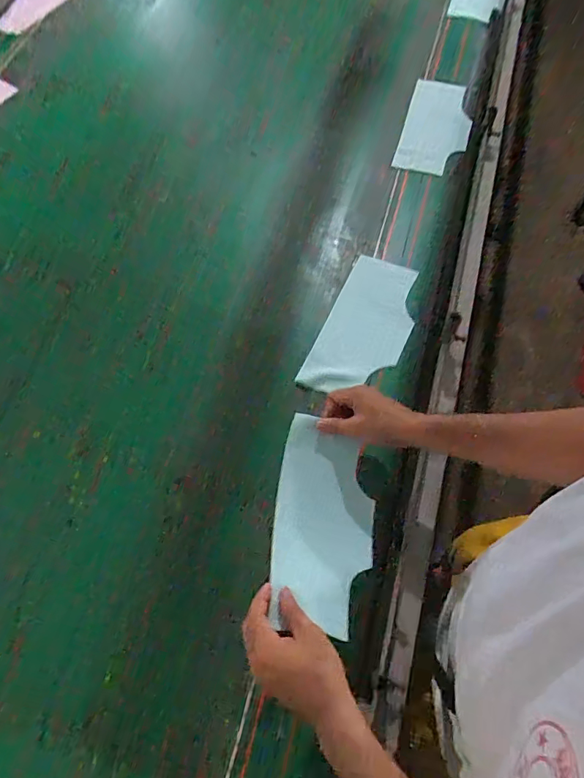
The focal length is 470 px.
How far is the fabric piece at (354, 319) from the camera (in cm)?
81.8
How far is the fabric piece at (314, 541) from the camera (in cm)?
61.0
